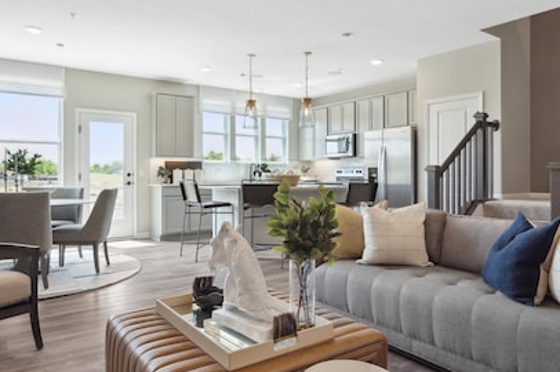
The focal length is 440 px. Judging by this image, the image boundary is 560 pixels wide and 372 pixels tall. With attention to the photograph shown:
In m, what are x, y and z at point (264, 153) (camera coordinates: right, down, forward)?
(-0.32, -0.67, 8.91)

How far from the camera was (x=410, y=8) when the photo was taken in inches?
166

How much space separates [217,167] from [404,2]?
5120 millimetres

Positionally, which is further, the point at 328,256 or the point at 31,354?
the point at 31,354

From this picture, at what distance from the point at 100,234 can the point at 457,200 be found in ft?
12.6

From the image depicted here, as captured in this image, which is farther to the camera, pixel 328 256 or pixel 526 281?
pixel 526 281

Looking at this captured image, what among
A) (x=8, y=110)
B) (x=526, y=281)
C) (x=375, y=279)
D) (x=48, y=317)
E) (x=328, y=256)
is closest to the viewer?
(x=328, y=256)

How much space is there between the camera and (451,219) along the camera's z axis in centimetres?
305

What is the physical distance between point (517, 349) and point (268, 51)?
469 cm

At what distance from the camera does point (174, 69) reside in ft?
22.3

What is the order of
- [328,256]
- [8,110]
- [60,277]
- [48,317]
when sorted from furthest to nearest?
[8,110], [60,277], [48,317], [328,256]

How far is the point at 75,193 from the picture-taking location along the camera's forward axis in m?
5.71

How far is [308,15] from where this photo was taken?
14.5 ft

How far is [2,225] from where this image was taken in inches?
156

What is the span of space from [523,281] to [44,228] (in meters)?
3.95

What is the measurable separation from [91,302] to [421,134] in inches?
188

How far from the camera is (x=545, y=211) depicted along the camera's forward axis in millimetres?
4634

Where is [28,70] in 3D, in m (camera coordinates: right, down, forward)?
(-3.68, -1.69, 6.35)

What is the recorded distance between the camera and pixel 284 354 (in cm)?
161

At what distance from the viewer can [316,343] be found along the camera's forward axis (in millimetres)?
1708

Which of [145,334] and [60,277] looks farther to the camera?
[60,277]

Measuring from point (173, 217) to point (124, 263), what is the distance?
2092 mm

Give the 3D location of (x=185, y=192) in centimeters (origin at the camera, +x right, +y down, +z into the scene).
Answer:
(-127, 8, 586)
